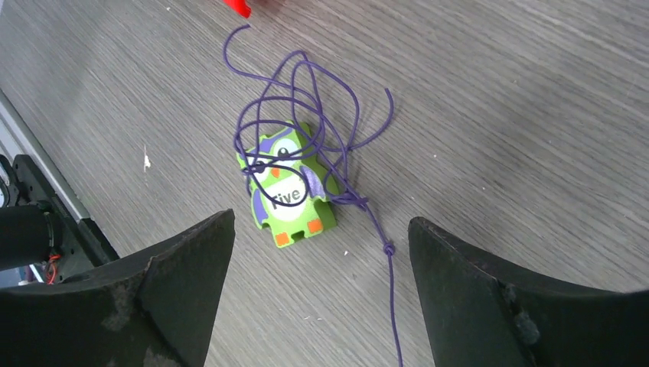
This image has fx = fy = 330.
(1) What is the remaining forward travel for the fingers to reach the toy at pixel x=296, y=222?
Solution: 26 millimeters
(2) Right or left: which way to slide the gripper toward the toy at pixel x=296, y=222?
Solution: left
